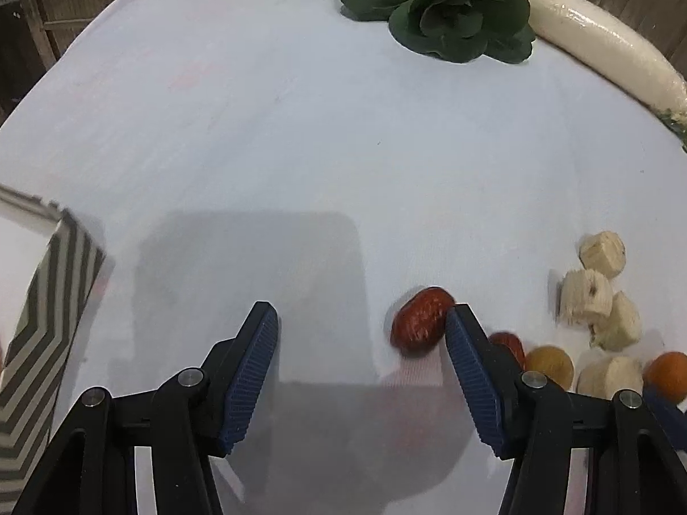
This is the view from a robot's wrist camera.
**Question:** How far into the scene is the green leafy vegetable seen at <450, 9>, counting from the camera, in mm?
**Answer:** 235 mm

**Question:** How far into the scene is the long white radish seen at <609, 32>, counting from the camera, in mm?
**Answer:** 248 mm

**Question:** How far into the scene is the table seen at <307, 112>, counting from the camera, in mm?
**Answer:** 180 mm

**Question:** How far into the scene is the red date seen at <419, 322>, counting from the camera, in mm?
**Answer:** 123 mm

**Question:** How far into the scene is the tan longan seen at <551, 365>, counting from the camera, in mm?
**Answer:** 114 mm

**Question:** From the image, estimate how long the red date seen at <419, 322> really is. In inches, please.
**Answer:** 1.2 in

